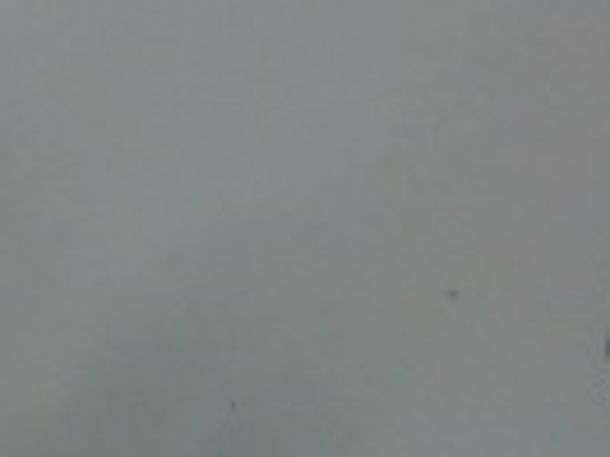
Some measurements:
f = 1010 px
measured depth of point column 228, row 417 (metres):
0.197
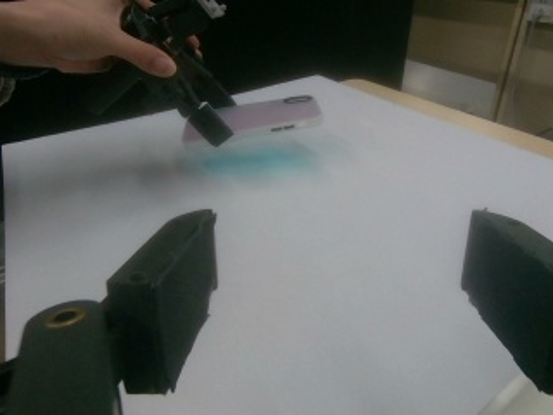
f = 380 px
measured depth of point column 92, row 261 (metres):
0.307
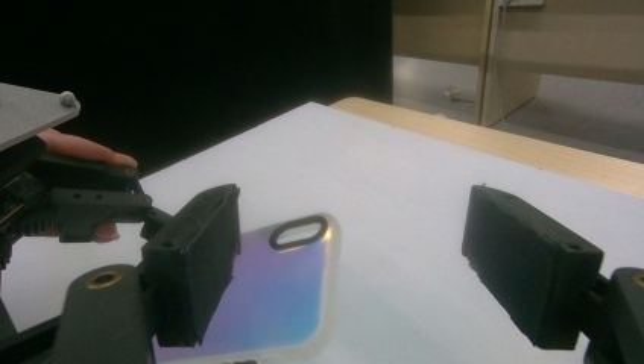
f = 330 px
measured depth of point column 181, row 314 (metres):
0.067
